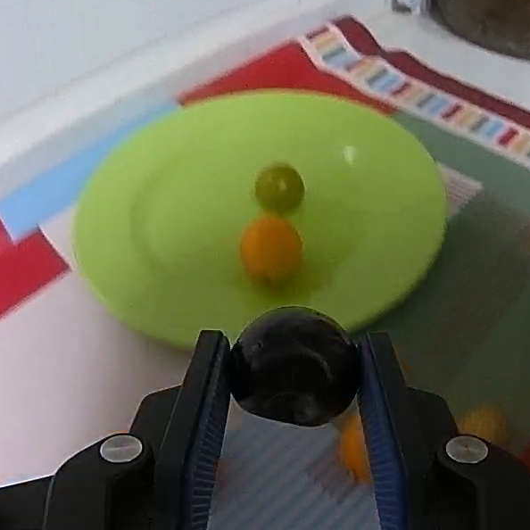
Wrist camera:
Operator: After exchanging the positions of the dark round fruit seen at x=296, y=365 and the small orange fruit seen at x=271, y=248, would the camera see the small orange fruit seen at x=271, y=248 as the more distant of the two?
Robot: no
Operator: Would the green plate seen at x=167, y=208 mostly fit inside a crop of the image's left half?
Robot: yes
